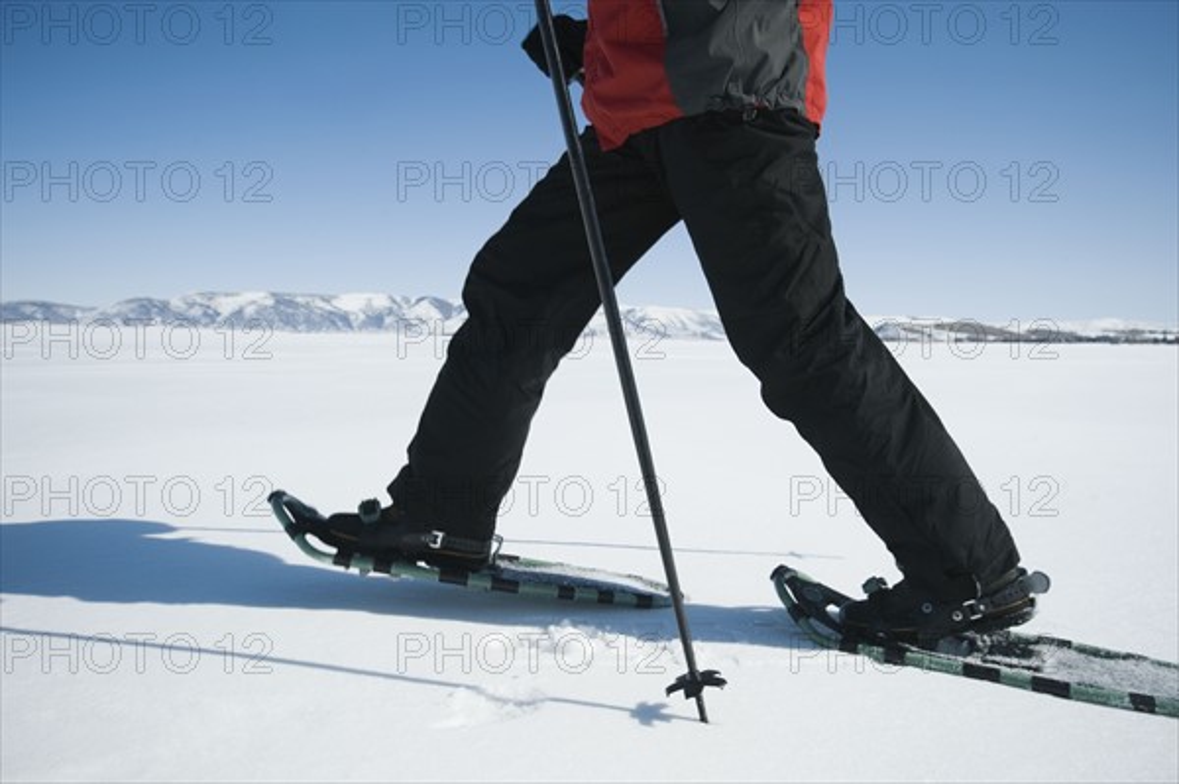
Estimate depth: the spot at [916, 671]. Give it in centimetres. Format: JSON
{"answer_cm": 113.2}
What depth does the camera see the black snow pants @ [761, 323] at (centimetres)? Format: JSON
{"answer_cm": 113.7}
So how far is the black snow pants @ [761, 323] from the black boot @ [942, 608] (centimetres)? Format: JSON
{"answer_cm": 48.7}
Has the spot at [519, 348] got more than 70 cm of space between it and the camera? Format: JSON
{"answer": true}
